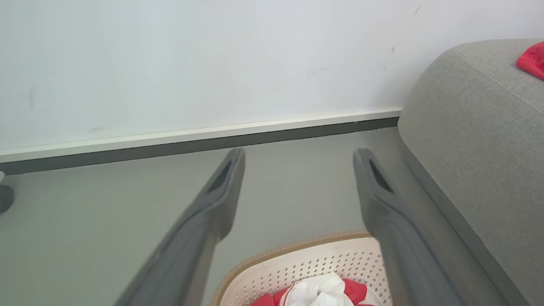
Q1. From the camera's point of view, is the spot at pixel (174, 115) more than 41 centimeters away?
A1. yes

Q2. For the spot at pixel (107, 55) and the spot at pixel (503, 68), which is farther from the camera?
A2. spot at pixel (107, 55)

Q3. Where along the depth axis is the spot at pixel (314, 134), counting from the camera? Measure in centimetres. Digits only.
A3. 75.1

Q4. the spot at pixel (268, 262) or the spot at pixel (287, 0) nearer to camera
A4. spot at pixel (268, 262)

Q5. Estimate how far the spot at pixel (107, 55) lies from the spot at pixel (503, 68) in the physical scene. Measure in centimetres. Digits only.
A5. 69.2

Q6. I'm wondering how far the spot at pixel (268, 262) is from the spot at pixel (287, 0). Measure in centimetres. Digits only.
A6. 45.3

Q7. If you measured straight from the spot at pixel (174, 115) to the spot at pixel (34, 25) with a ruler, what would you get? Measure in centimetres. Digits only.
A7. 27.0

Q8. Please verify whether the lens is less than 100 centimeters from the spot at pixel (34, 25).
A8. yes

